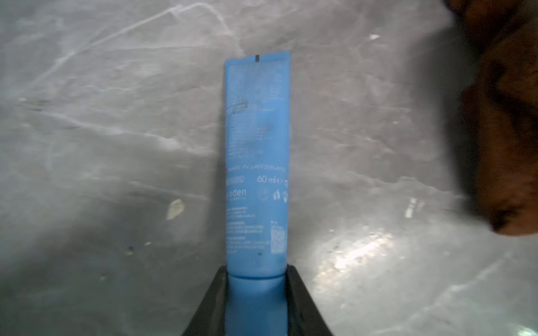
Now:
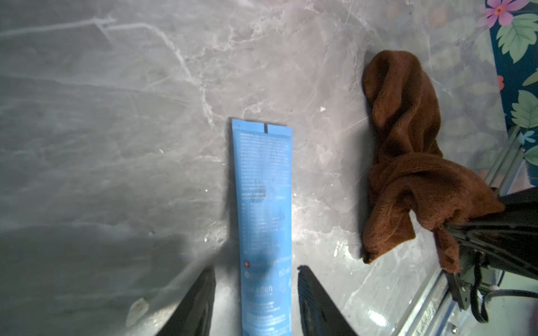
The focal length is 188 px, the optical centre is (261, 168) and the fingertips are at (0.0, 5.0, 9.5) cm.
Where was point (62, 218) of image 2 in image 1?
[140, 130]
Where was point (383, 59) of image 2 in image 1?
out of view
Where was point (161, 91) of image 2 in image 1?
[205, 44]
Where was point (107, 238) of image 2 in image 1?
[162, 147]
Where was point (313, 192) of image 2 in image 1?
[363, 129]
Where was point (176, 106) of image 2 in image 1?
[216, 53]
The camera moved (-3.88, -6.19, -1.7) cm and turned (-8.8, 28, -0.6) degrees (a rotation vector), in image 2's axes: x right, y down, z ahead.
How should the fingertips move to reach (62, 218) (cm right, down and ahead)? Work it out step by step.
Same point in image 1: (140, 130)
Lens distortion: small
With the camera's turn undone = (140, 130) rotated by (8.8, -28, 0.6) degrees = (-95, 53)
Shift in y = 53 − 218 = -165 px
Pixels from centre = 53 − 168 = -115 px
Depth = (focal length × move down − pixels from centre × move ahead) ÷ shift = (188 × (-6.19) − (-115) × (-1.7)) ÷ (-165) = (-1163.72 − 195.5) ÷ (-165) = -1359.22 ÷ (-165) = 8.2 cm
Right of the camera = (x − centre x) × depth ÷ focal length = (62 − 261) × 8.2 ÷ 188 = -8.7 cm
Down from the camera = (y − centre y) × depth ÷ focal length = (218 − 168) × 8.2 ÷ 188 = 2.2 cm
From the fingertips = (right, down, depth) − fingertips = (-8.7, 2.2, 8.2) − (0.0, 5.0, 9.5) = (-8.7, -2.8, -1.3) cm
Between the fingers? no
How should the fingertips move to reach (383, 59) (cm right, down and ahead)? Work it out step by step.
Same point in image 1: out of view, so can't triangulate
Estimated depth ≈ 16.8 cm
Right of the camera ≈ 10.9 cm
Down from the camera ≈ -9.1 cm
From the fingertips = (right, down, depth) − fingertips = (10.9, -9.1, 16.8) − (0.0, 5.0, 9.5) = (10.9, -14.1, 7.3) cm
Between the fingers? no
